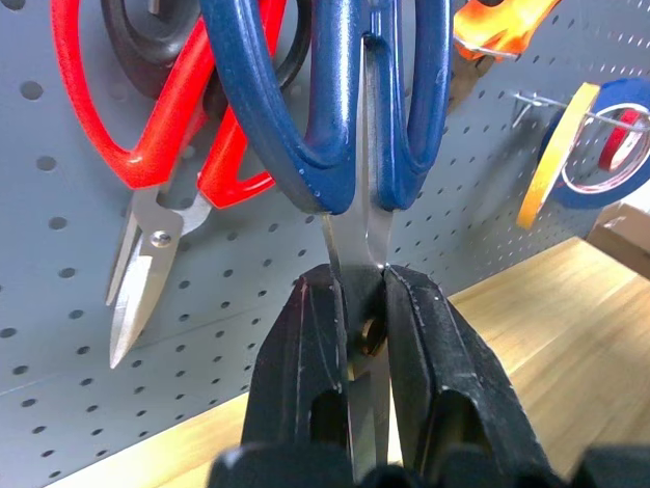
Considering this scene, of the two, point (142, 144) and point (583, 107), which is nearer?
point (142, 144)

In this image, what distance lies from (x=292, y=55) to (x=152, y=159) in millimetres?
59

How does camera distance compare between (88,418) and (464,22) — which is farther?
(88,418)

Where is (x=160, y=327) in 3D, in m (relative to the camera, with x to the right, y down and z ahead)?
(-0.086, 0.044, 0.214)

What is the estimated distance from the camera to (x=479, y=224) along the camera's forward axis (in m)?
0.37

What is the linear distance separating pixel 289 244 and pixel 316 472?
0.19 metres

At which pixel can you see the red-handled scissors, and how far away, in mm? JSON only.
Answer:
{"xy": [160, 140], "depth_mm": 122}

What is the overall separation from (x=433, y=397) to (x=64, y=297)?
0.17 metres

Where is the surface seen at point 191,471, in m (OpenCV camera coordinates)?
(-0.084, 0.144, 0.255)

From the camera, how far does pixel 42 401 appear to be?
0.652 feet

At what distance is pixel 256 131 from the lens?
0.218ft

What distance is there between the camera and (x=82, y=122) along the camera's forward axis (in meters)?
0.12

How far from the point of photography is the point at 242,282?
0.23m

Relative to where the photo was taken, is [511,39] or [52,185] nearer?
[52,185]

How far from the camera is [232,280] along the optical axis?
8.82 inches

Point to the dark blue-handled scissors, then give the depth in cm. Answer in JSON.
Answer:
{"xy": [336, 119], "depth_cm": 8.1}

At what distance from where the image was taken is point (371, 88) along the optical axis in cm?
9.3

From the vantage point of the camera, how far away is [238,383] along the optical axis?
288 millimetres

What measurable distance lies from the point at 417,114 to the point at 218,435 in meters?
0.25
